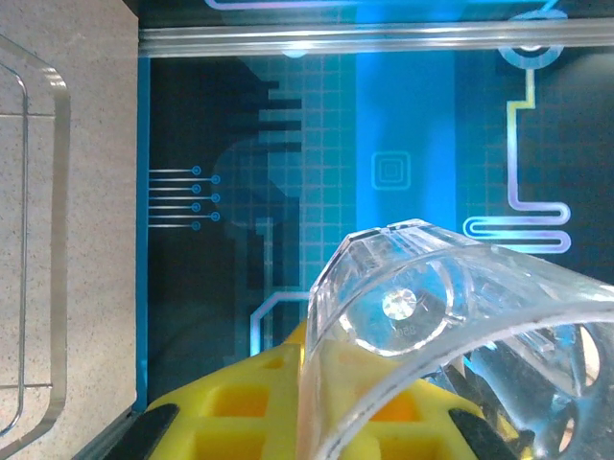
When you look at this picture and think about how far things are from the camera, which would you say is nearer, the spot at <384, 180> or the spot at <72, 125>?
1) the spot at <384, 180>
2) the spot at <72, 125>
-> 2) the spot at <72, 125>
Looking at this photo, is the spot at <248, 374> or the spot at <369, 45> farther from where the picture was taken?
1) the spot at <248, 374>
2) the spot at <369, 45>
-> 2) the spot at <369, 45>
Estimate the camera's range to the spot at <22, 25>.
1) 41.9 cm
2) 68.4 cm
3) 111.5 cm
4) 25.7 cm
-> 1) 41.9 cm
Looking at this photo, what's the depth of the spot at <582, 94>?
1) 659.6 cm
2) 312.5 cm
3) 148.1 cm
4) 70.1 cm
-> 4) 70.1 cm
For this image, determine the depth of the spot at <296, 101>.
1) 128.2 cm
2) 24.4 cm
3) 42.4 cm
4) 73.7 cm
-> 4) 73.7 cm
Report the point-to-point distance between the spot at <22, 25> and the spot at <296, 101>.
1) 43.9 cm
2) 89.1 cm
-> 1) 43.9 cm
